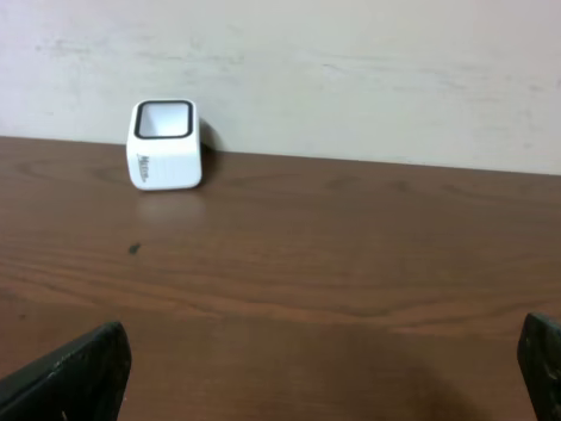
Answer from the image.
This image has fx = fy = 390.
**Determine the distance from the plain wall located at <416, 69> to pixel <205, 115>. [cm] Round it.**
32 cm or so.

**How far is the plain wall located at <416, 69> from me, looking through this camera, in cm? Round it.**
Estimated at 52 cm.

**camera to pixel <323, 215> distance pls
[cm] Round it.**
Pixel <323, 215> sits about 46 cm away.

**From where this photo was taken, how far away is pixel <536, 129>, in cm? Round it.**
The depth is 53 cm.

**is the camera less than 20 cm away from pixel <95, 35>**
nope

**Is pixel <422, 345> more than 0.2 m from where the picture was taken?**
yep

